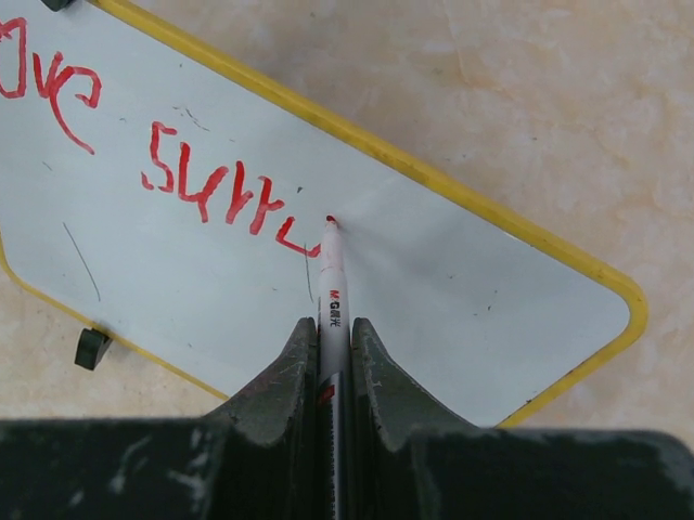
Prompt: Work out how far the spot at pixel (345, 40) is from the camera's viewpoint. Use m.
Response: 0.35 m

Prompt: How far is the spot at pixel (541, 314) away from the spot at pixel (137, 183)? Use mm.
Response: 180 mm

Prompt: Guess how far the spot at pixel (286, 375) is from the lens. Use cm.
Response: 10 cm

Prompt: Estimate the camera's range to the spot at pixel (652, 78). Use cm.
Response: 35 cm

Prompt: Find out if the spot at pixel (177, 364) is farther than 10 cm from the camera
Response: yep

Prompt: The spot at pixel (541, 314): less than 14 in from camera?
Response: yep

